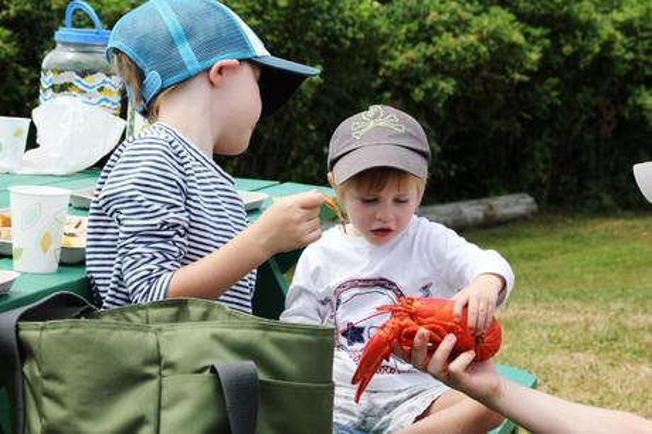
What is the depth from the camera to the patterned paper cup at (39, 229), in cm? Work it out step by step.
Edges: (38, 185), (38, 273)
Physical size across the line of sight: about 19.0 cm
Size in the image = 273 - 185 = 88 px
Focal length: about 1210 px
Distance from the camera = focal length * physical size / size in the image = 1210 * 19.0 / 88 = 261.2 cm
